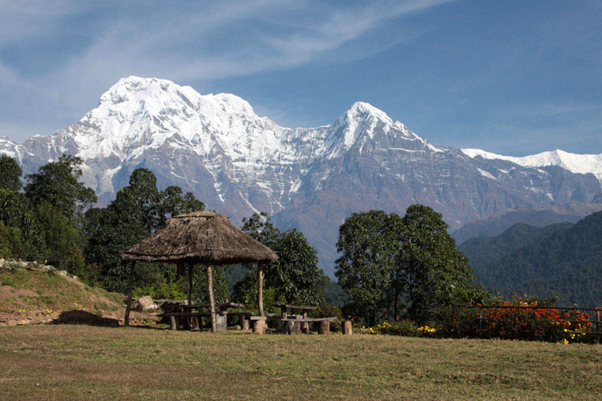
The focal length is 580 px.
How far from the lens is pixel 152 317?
24.7 metres

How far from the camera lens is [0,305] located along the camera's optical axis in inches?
819

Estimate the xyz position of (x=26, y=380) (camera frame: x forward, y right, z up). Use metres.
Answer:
(10.56, -4.92, -3.23)

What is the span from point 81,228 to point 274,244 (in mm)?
28880

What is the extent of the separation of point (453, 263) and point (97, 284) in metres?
24.6

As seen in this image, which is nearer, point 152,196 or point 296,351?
point 296,351

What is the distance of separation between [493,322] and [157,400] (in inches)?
458

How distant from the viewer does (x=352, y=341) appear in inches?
675

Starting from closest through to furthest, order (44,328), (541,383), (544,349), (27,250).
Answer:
(541,383)
(544,349)
(44,328)
(27,250)

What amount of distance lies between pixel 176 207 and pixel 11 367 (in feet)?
137

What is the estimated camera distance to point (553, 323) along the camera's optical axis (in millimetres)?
16737

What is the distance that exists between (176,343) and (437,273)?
63.7ft

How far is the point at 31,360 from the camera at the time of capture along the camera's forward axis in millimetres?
12761

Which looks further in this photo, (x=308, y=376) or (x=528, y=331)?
(x=528, y=331)

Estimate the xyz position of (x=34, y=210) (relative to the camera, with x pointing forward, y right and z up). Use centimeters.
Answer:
(5076, -2305, -87)

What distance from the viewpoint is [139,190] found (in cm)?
5365

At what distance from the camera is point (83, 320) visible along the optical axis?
22066 mm

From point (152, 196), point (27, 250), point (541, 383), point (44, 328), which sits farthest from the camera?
point (152, 196)

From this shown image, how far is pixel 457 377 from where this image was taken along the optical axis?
11.5 metres

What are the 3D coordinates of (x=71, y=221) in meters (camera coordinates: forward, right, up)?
(54.59, -21.38, -1.92)

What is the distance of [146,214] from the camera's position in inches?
2117

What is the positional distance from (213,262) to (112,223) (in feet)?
108

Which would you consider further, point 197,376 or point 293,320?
point 293,320
